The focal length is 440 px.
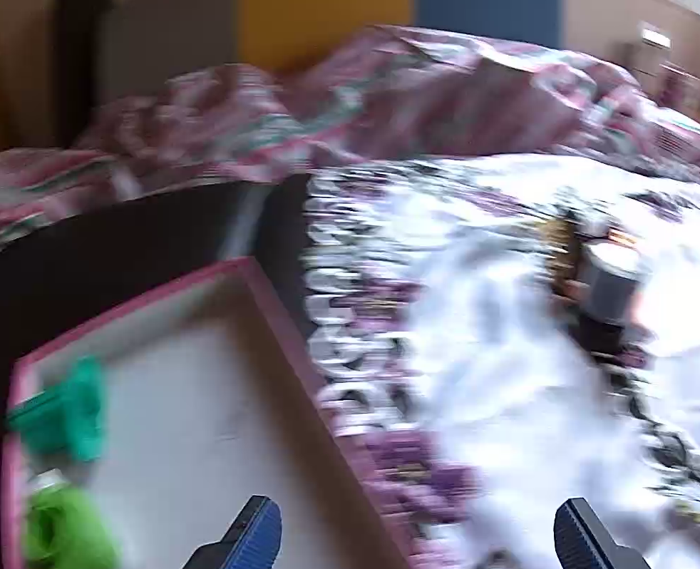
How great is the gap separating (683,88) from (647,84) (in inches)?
10.63

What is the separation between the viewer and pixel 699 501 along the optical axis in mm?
162

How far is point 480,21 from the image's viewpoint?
86.2cm

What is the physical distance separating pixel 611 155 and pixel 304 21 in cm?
69.8

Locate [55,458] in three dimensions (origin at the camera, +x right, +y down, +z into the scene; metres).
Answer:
(-0.194, 0.095, 0.219)

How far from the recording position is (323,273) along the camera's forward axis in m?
0.339

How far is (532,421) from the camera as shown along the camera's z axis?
0.728 ft

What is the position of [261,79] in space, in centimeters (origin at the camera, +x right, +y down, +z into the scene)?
(-18.3, -41.0, 79.0)

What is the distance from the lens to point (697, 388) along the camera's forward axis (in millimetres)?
233

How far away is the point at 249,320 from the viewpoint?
11.66 inches

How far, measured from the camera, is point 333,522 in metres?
0.181

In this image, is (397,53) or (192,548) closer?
(192,548)

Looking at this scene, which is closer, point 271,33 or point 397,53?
point 397,53

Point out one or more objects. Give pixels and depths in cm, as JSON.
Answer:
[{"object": "green toy", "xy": [66, 542], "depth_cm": 14.2}, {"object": "grey cylinder", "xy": [612, 290], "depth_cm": 24.9}, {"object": "tray", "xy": [242, 454], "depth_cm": 21.5}, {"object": "embroidered cloth", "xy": [512, 383], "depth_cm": 24.5}]

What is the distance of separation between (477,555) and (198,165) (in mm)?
615

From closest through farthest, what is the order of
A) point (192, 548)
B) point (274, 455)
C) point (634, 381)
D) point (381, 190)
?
point (192, 548)
point (274, 455)
point (634, 381)
point (381, 190)

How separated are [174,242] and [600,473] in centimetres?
41.3

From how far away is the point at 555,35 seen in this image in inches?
34.39
